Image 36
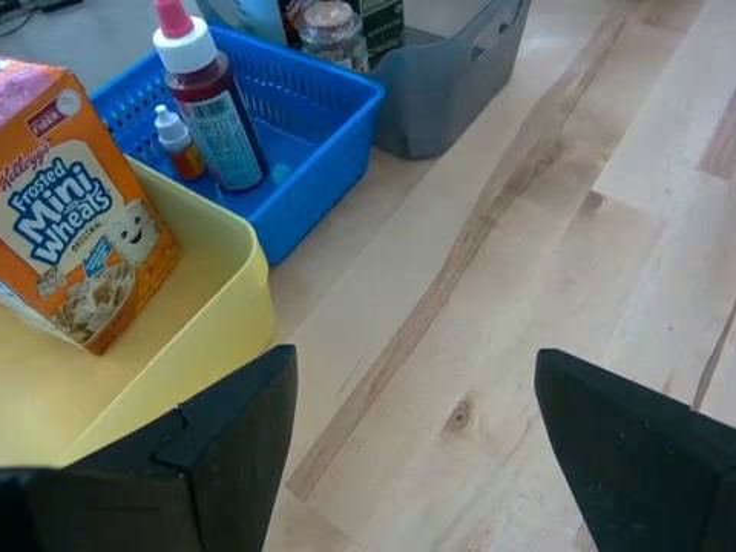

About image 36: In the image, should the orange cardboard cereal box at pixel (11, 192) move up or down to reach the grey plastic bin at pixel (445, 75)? up
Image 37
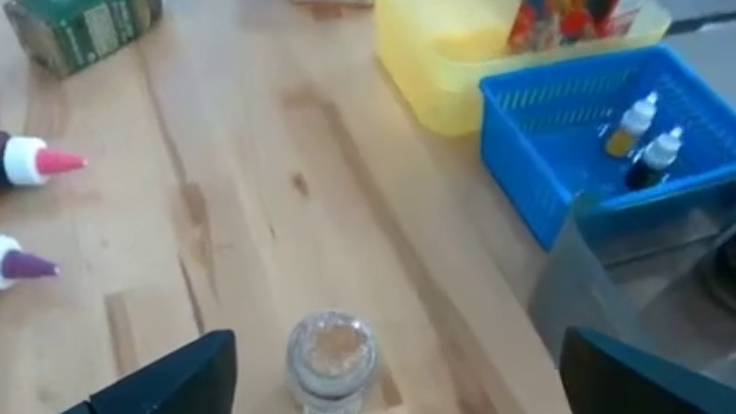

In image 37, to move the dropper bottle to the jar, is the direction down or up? down
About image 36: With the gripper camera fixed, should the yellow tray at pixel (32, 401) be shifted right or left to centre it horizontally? right
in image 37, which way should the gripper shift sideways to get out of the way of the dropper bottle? left
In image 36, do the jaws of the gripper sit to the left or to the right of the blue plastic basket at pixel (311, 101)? right
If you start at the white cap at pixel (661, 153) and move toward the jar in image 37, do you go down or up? down
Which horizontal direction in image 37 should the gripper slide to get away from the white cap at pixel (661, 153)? left
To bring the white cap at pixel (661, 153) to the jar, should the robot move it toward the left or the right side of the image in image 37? left
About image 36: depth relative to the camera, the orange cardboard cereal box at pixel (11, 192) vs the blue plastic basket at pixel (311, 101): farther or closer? closer
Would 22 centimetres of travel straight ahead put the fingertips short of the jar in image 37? nope
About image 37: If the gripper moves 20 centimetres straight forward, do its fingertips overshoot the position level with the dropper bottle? nope
